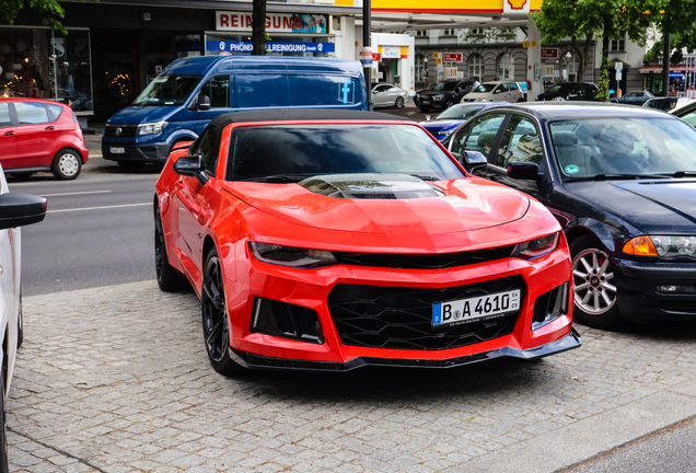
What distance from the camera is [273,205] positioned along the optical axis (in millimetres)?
4633

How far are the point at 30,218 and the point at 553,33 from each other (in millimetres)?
39666

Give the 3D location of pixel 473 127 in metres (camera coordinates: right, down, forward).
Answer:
(1.20, -1.04, 8.09)

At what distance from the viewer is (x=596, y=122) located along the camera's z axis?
688cm

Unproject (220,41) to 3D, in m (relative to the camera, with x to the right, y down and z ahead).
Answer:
(-4.56, -6.99, 30.16)

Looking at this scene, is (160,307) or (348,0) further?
(348,0)

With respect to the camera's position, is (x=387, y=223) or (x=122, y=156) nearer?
(x=387, y=223)

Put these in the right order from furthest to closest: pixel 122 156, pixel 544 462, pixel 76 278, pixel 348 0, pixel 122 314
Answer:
pixel 348 0 > pixel 122 156 > pixel 76 278 > pixel 122 314 > pixel 544 462

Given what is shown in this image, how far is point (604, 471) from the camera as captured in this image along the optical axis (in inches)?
139

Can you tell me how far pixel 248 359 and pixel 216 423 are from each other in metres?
0.40

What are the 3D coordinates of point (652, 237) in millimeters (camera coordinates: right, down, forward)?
(1975, 4, 5461)

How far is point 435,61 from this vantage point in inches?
3120

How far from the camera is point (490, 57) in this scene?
2987 inches

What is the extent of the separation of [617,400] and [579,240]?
180cm

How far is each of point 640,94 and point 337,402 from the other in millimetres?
38314

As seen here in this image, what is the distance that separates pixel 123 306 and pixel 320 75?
12856 mm

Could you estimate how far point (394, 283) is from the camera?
4.08 meters

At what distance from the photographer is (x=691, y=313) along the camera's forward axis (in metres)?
5.45

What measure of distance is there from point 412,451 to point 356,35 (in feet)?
134

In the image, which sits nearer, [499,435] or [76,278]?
[499,435]

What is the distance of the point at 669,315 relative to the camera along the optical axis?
5.46 meters

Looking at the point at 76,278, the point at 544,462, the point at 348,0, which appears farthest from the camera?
the point at 348,0

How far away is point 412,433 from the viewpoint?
3922 millimetres
